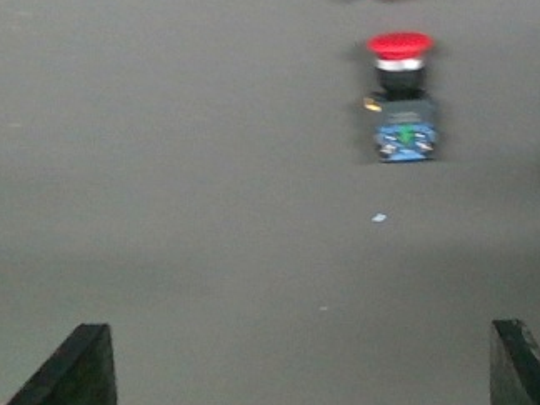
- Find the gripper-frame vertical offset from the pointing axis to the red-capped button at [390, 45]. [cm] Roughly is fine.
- 9 cm up
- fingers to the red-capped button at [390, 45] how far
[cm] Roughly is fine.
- 25 cm
